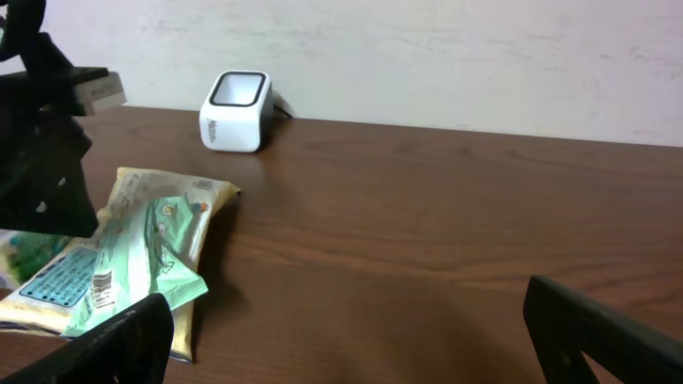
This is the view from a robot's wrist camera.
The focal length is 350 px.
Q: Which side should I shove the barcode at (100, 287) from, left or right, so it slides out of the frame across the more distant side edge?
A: left
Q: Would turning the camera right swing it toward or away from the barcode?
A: away from
